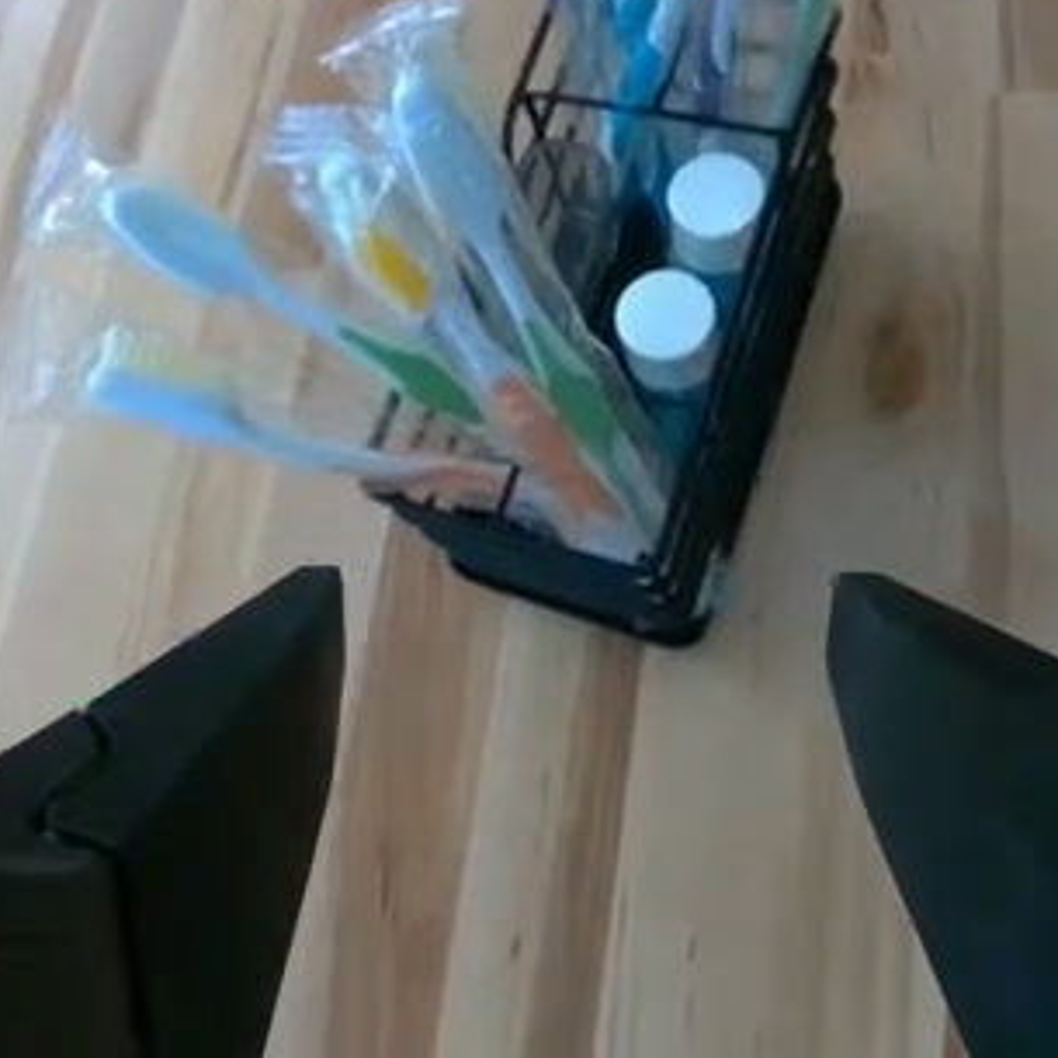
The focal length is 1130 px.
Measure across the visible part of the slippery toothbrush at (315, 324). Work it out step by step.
Actual size ≈ 9.2 cm
Opposite edges: (108, 192), (479, 429)
Apparent size = sqrt((479 - 108)^2 + (429 - 192)^2) = 440 px
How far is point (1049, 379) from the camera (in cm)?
32.8
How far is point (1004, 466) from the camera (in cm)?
32.4
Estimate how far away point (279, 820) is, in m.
0.084
